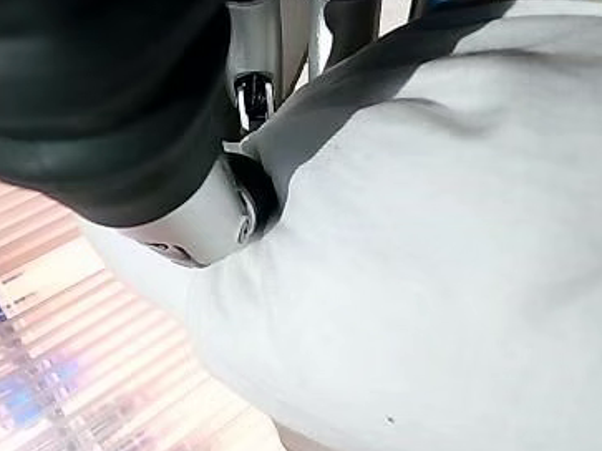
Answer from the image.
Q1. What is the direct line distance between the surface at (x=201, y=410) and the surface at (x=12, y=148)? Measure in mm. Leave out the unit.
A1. 1151

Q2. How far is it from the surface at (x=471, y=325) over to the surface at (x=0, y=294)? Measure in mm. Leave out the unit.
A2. 1067

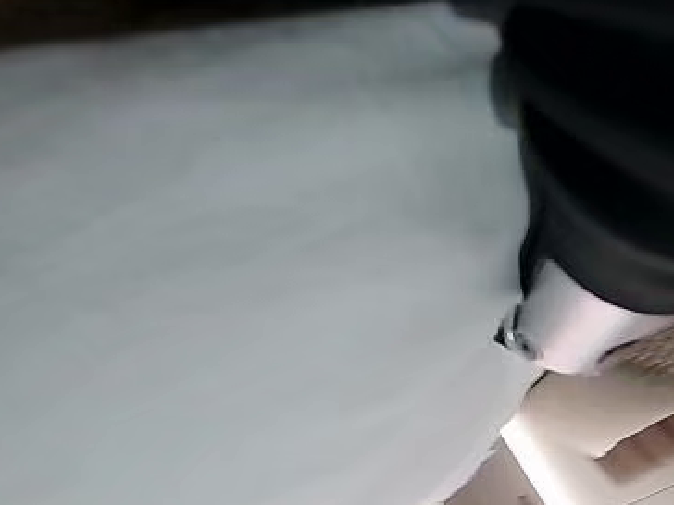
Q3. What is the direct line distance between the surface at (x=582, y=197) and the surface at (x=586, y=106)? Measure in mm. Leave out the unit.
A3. 21

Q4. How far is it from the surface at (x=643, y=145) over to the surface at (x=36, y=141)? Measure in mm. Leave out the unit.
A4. 129

